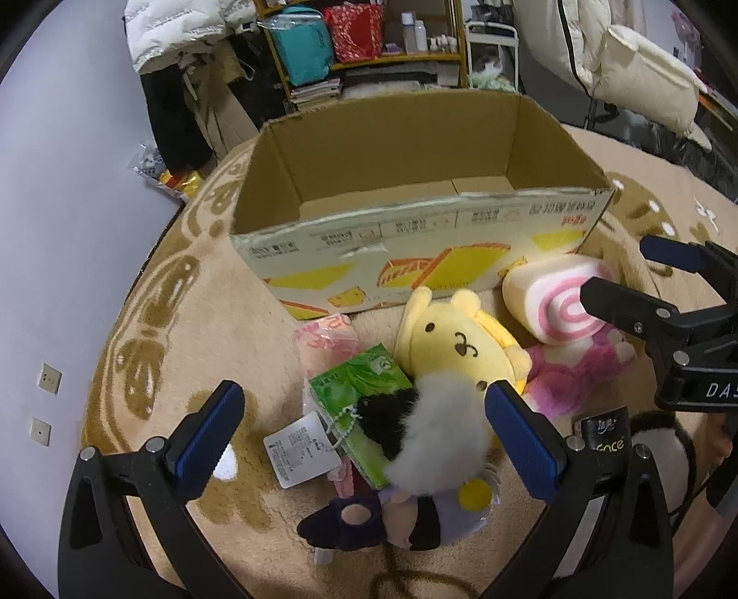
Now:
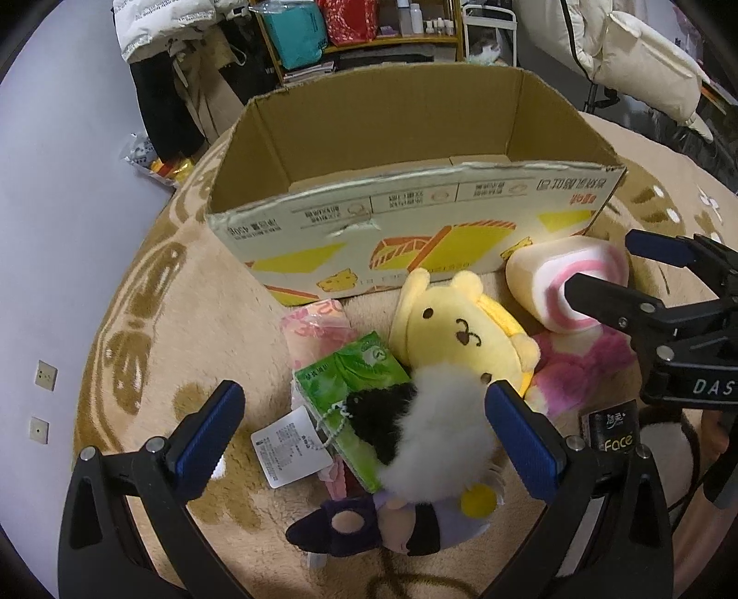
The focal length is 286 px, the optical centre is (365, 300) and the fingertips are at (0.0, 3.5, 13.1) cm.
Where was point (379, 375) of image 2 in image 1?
[385, 383]
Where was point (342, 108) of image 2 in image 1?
[352, 134]
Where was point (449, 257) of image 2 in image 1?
[450, 277]
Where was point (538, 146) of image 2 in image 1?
[536, 168]
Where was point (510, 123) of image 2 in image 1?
[509, 147]
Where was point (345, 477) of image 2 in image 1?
[353, 476]
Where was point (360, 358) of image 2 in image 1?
[368, 367]
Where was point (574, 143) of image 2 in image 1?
[568, 165]
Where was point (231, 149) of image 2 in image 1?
[250, 172]
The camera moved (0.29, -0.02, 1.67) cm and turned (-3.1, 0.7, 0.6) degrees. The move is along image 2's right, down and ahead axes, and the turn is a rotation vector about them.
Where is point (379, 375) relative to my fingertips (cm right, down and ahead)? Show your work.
Same point in image 1: (385, 383)
Lens distortion: small
Corrected for the turn = (385, 383) rotated by (3.1, -0.7, -0.6) degrees = (382, 366)
Shift in y = 366 − 375 = -9 px, too small to triangulate
Depth ≈ 14.3 cm
Right of the camera = (x − centre x) × depth ÷ focal length = (379 − 365) × 14.3 ÷ 286 = 0.7 cm
Down from the camera = (y − centre y) × depth ÷ focal length = (375 − 300) × 14.3 ÷ 286 = 3.8 cm
Offset = (right, down, depth) − fingertips = (0.7, 3.8, 14.3) − (0.0, 3.5, 13.1) = (0.7, 0.3, 1.2) cm
Between the fingers? maybe
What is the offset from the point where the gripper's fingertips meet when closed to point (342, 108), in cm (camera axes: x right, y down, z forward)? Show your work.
Same point in image 1: (352, 134)
Lens distortion: too large to triangulate
Depth ≈ 19.9 cm
Right of the camera ≈ -1.9 cm
Down from the camera ≈ -16.1 cm
Offset = (right, down, depth) − fingertips = (-1.9, -16.1, 19.9) − (0.0, 3.5, 13.1) = (-1.9, -19.6, 6.8) cm
Between the fingers? no
